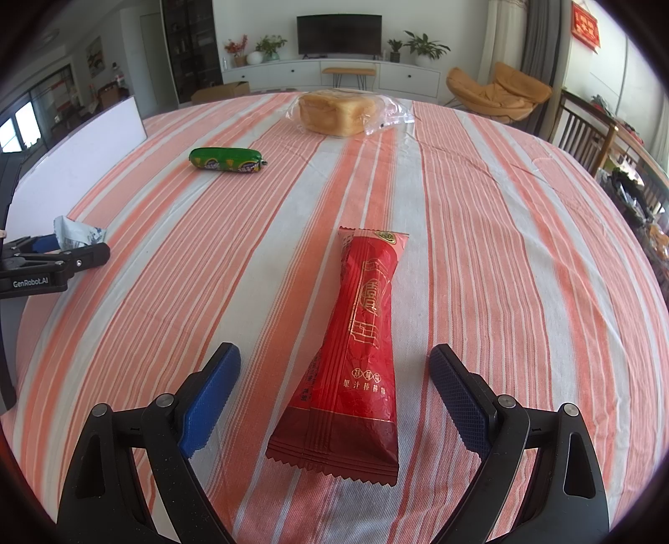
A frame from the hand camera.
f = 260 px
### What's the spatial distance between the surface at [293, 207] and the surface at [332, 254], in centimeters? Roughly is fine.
6

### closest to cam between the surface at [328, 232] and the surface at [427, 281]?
surface at [427, 281]

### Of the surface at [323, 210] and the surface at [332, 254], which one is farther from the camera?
surface at [323, 210]

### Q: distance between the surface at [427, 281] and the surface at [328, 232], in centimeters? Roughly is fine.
7

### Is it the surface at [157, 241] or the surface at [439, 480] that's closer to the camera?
surface at [439, 480]

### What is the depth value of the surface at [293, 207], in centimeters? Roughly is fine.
19

